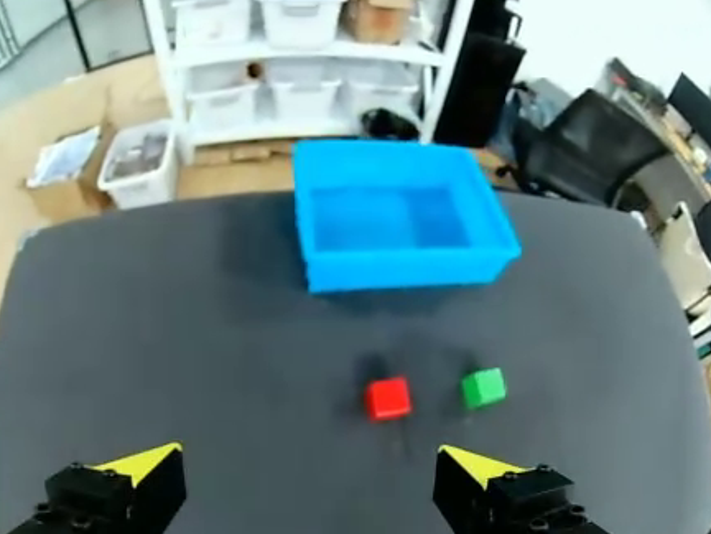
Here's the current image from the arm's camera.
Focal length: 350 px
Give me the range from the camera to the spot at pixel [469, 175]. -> ~420 mm.
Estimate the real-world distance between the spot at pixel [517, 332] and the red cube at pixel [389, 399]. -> ~193 mm.
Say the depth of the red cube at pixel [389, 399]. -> ~281 mm.
